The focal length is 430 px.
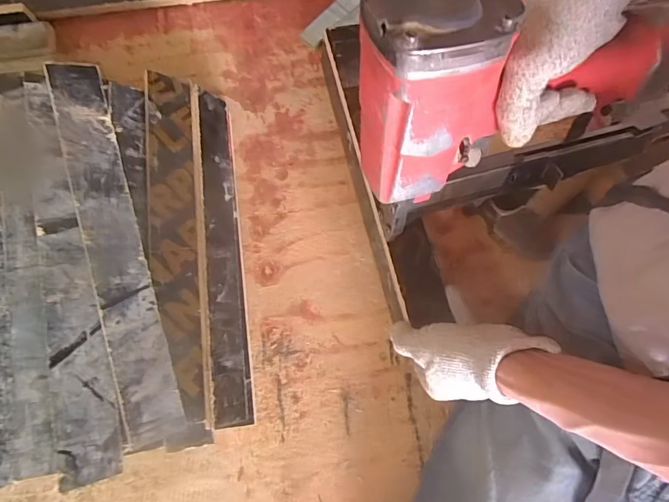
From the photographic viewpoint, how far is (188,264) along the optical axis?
17.59 inches

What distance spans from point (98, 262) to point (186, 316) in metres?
0.096

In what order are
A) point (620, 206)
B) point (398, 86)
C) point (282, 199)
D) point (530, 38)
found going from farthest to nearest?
point (282, 199) → point (620, 206) → point (530, 38) → point (398, 86)

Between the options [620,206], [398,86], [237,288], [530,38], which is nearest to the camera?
[398,86]

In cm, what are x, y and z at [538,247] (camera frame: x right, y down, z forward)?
(24.0, -0.4, 51.0)

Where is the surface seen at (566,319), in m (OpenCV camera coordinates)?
(0.218, 0.065, 0.409)

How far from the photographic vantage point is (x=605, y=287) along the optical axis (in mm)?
382

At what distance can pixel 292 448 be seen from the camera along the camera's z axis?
47.5cm

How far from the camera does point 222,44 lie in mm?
568

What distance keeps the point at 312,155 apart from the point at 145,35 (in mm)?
274

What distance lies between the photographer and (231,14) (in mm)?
574

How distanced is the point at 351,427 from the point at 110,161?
0.372 metres

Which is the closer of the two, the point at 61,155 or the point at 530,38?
the point at 530,38

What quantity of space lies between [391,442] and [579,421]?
8.78 inches

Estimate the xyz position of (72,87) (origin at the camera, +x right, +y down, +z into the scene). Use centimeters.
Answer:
(-25.4, -15.8, 42.0)

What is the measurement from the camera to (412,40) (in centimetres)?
22.6

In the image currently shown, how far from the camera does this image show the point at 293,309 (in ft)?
1.654

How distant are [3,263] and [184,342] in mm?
178

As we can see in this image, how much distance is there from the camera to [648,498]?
372 millimetres

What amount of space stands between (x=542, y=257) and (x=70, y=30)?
66.3 centimetres

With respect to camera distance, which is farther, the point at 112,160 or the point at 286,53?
the point at 286,53

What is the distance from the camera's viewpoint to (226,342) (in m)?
0.453

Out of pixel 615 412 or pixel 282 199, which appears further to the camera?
pixel 282 199
